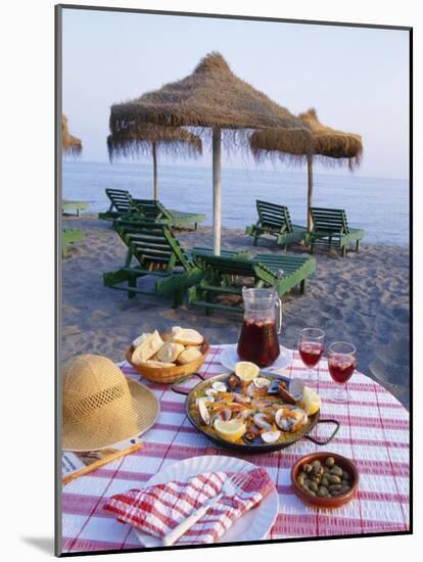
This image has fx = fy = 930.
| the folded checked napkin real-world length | 0.31 meters |
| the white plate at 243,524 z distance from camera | 1.71 meters |
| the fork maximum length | 0.20 meters |
